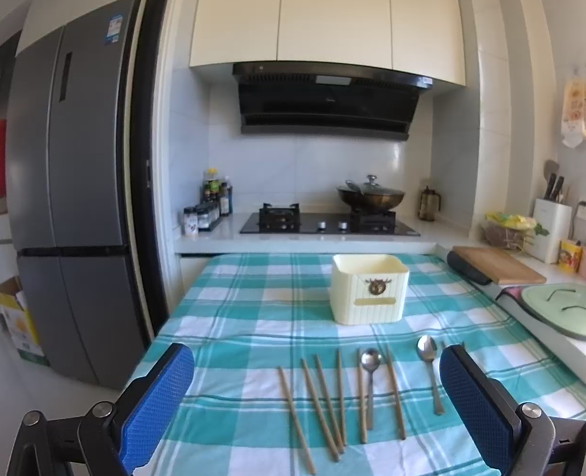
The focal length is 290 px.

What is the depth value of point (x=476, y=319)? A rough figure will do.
~611mm.
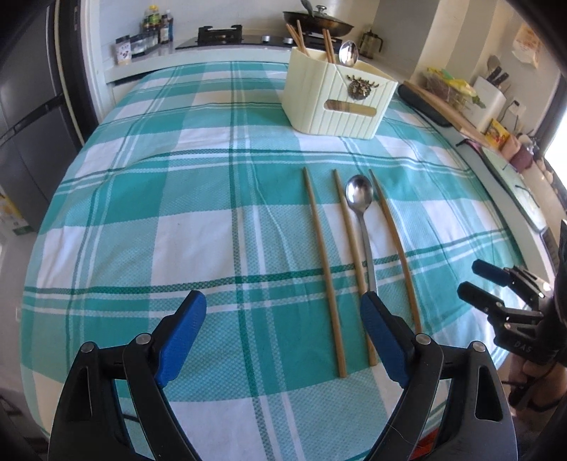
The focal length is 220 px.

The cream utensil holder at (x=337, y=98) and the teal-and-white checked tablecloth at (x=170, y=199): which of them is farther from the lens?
The cream utensil holder.
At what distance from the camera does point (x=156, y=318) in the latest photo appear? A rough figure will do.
~147mm.
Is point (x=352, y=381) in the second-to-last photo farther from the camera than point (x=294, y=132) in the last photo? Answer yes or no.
Yes.
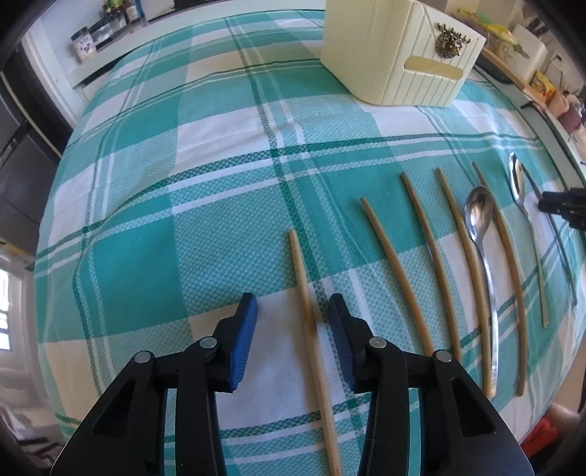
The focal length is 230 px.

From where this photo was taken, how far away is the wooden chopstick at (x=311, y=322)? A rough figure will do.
~119mm.
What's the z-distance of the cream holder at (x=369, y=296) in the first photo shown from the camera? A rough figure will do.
~602mm.
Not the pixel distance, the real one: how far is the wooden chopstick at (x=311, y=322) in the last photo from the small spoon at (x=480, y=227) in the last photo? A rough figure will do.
~151mm.
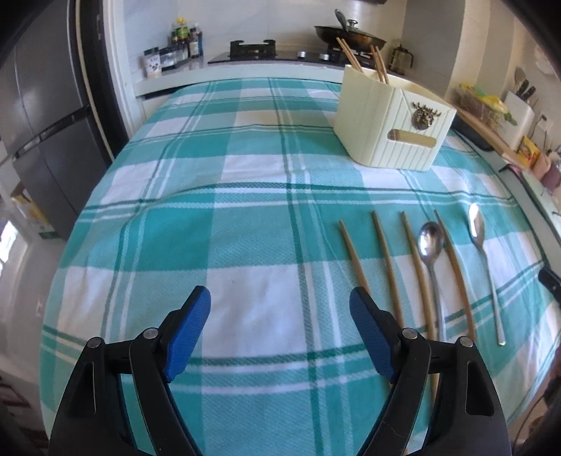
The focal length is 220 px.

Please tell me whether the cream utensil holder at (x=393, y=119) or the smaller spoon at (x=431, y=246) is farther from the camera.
The cream utensil holder.
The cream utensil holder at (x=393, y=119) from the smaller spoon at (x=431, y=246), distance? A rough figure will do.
~159mm.
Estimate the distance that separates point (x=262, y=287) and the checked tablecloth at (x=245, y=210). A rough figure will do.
~83mm.
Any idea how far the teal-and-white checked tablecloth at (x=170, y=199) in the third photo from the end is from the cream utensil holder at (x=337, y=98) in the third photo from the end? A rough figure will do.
~261mm.
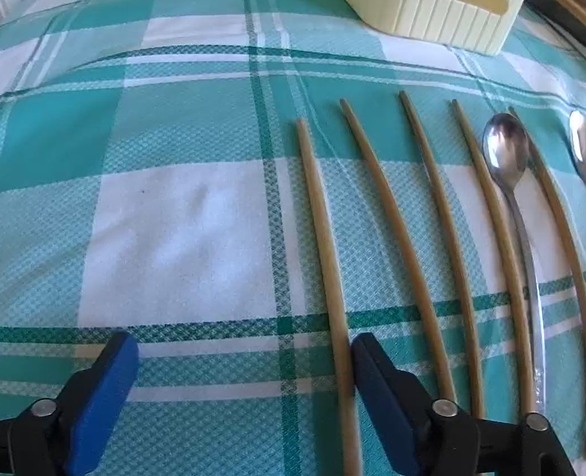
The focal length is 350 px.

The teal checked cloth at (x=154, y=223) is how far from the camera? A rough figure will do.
~136mm.
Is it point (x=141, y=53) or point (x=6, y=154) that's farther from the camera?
Point (x=141, y=53).
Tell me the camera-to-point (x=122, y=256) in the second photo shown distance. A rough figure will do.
~168mm.
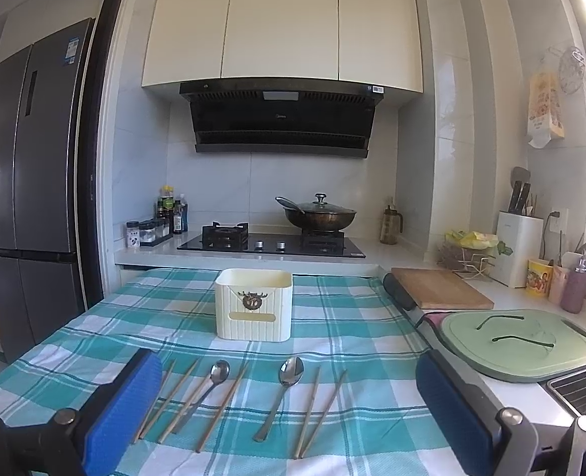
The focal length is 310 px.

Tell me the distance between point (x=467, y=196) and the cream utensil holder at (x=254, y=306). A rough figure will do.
~995mm.
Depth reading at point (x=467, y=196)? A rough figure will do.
~1115mm.
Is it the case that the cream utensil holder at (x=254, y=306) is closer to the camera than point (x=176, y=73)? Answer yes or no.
Yes.
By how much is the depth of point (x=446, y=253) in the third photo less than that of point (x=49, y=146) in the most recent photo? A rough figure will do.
821mm.
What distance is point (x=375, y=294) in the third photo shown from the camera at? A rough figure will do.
~125mm.
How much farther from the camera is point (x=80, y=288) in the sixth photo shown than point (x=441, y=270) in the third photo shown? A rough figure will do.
920mm.
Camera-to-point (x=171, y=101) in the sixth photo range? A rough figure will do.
~1465mm.
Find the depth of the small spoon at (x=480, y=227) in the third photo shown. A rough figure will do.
~134mm.
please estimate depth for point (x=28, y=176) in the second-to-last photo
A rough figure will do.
~139mm.
